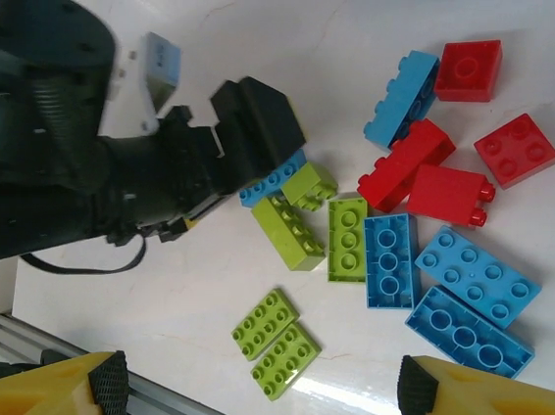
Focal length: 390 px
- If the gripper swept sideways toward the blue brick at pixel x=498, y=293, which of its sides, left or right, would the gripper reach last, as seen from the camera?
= right
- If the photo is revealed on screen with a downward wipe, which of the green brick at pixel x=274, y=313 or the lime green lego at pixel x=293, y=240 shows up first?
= the lime green lego
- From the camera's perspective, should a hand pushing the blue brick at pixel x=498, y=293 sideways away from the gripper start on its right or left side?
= left
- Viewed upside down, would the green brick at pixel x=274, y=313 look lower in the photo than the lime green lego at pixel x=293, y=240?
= no
